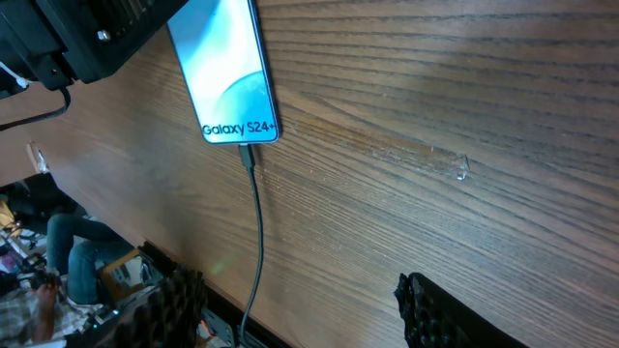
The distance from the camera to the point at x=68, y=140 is 59 centimeters.
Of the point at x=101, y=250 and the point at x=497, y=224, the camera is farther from the point at x=101, y=250.
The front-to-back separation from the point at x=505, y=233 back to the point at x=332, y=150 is 5 centimeters.
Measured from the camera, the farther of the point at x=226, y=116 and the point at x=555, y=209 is the point at x=226, y=116.
